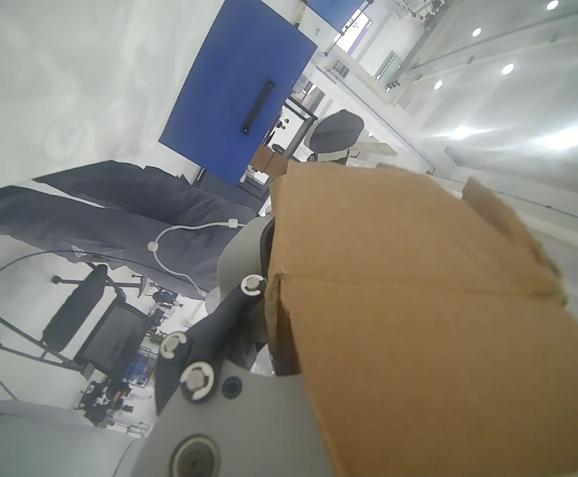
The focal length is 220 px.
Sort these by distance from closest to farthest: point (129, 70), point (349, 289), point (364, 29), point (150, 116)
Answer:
point (349, 289) → point (129, 70) → point (150, 116) → point (364, 29)

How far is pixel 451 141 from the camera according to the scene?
4847 mm

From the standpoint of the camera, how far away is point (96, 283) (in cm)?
120.7

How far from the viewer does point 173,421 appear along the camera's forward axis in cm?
5.3

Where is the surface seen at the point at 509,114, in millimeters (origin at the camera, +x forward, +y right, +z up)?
(3648, 4301, 2319)

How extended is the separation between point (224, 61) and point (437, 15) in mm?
6995

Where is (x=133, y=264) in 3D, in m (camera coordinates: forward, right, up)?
(0.719, -0.500, -0.088)

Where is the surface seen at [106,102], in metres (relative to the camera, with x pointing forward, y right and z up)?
(0.246, -0.210, 0.164)

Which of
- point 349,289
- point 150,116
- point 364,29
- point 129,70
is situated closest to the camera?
point 349,289

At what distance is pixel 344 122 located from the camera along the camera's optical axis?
0.671 feet

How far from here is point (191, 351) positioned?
0.226 feet

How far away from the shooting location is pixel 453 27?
4130mm

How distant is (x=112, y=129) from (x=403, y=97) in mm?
7316

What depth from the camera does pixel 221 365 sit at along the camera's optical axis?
0.066 metres

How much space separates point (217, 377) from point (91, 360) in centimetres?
172.5

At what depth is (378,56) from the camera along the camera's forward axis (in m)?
5.299

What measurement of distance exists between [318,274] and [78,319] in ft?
5.352

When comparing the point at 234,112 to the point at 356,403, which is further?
the point at 234,112

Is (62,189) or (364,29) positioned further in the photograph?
(364,29)

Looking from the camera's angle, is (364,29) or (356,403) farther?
(364,29)

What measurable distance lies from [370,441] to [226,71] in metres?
0.639

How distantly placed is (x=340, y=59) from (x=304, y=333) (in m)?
6.848

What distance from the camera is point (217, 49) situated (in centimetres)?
46.7
